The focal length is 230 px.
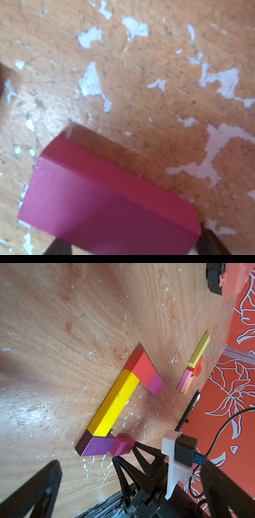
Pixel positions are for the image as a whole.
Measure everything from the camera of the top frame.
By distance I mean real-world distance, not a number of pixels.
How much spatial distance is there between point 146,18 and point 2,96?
0.199 feet

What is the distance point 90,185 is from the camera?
79mm

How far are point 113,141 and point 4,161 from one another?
0.157ft

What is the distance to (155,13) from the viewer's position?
0.246ft

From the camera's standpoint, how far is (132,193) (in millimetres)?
82

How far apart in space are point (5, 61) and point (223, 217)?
10.3cm

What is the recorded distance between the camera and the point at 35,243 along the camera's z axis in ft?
0.371

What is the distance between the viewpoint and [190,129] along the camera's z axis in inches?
3.40

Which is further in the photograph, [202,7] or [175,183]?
[175,183]

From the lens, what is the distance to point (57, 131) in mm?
92

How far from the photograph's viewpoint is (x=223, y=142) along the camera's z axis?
0.087 metres

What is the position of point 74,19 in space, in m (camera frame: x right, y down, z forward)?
(-0.018, -0.035, 0.078)

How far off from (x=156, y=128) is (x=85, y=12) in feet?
0.151

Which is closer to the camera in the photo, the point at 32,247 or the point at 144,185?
the point at 144,185

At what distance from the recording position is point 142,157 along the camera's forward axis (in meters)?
0.092

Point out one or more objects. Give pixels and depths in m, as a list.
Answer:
- flat matte magenta block (108,206): 0.081 m

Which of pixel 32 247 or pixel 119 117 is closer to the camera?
pixel 119 117

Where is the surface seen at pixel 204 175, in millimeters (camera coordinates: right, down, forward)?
(31, 17, 92)
